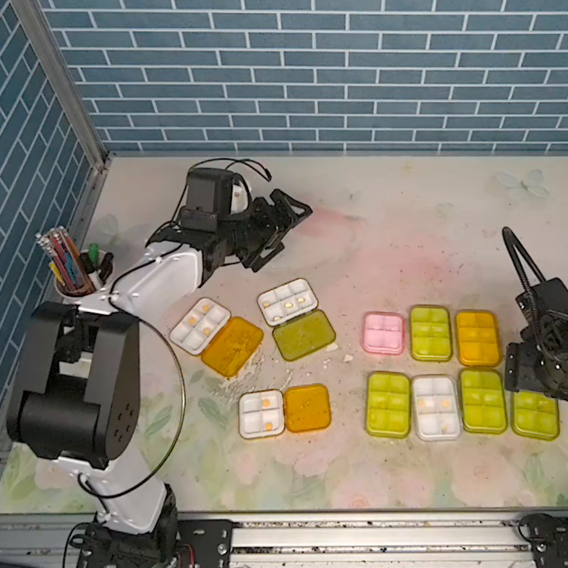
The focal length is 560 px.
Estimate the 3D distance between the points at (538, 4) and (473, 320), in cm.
57.3
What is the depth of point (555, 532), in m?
0.762
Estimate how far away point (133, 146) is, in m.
1.257
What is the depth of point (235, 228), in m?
0.796
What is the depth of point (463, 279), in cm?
104.3
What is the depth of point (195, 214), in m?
0.738
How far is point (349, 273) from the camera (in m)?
1.048
